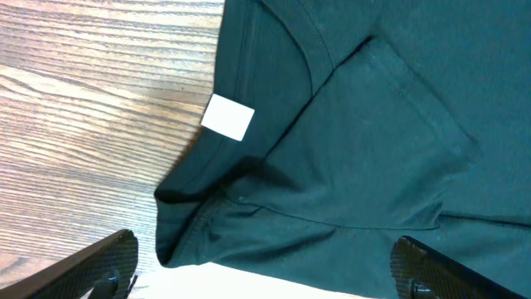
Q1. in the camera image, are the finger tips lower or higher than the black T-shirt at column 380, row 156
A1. lower

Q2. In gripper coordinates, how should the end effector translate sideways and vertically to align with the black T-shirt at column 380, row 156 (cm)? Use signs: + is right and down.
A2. +10.0, +3.6

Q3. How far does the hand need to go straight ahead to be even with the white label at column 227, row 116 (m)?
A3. 0.131

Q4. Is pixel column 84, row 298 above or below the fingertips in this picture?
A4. below

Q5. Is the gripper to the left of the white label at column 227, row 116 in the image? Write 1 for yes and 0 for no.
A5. 0

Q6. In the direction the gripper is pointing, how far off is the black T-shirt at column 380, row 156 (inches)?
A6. 5.4

